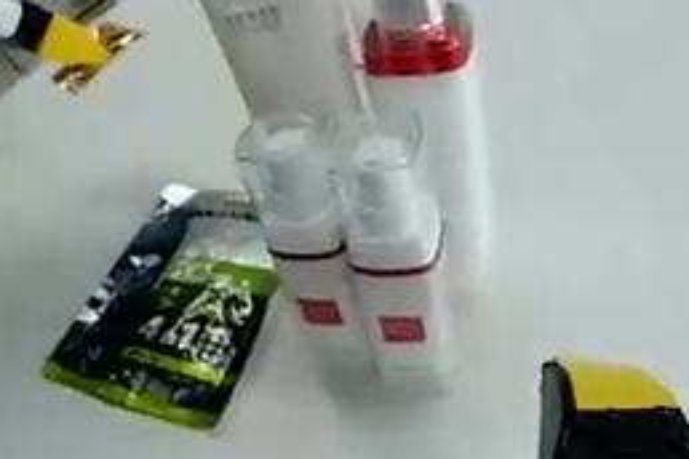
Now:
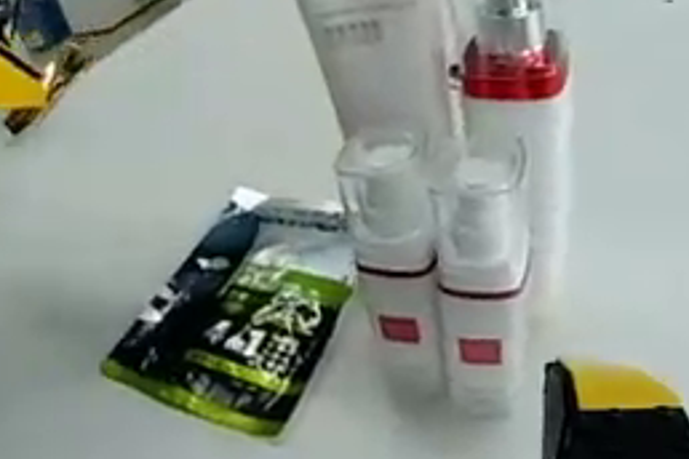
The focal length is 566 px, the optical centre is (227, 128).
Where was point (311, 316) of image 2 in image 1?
[242, 305]
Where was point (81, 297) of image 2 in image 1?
[25, 301]
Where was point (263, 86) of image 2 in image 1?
[191, 82]
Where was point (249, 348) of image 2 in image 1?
[183, 341]
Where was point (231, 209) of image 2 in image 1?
[161, 206]
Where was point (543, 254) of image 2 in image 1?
[461, 229]
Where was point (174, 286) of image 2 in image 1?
[109, 286]
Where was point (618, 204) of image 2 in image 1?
[548, 173]
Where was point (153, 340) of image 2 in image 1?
[91, 340]
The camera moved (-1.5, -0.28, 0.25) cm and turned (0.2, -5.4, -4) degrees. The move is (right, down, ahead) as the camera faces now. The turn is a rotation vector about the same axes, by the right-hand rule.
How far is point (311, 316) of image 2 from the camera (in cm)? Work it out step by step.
Match in image 1: (242, 305)
Lens distortion: too large to triangulate
Depth ≈ 27.3 cm
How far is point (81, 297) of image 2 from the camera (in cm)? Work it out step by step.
Match in image 1: (25, 301)
Lens distortion: too large to triangulate
Depth ≈ 35.2 cm
